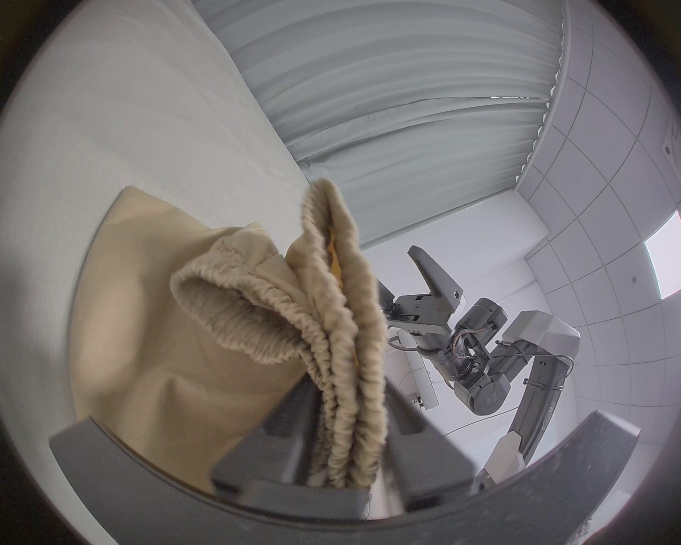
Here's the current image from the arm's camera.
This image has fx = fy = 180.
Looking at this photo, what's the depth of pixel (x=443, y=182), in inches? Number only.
58.8

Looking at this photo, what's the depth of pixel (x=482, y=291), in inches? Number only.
86.0

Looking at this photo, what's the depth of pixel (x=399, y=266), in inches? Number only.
78.5

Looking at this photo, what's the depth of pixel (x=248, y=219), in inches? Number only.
11.1

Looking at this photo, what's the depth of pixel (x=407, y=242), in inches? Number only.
79.0

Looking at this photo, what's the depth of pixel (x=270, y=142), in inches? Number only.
24.4

